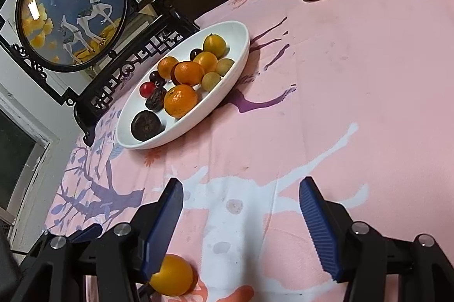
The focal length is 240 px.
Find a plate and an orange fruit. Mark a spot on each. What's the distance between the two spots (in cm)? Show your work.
Plate: pixel (234, 32), depth: about 35.2 cm
Orange fruit: pixel (180, 100), depth: about 28.3 cm
Offset across the image: about 12.9 cm
Depth offset = 35.2 - 28.3 = 6.9 cm
Total distance = sqrt(offset across the image^2 + depth offset^2) = sqrt(12.9^2 + 6.9^2) = 14.6 cm
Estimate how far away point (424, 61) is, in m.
0.160
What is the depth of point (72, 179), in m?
0.460
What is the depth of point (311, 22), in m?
0.297
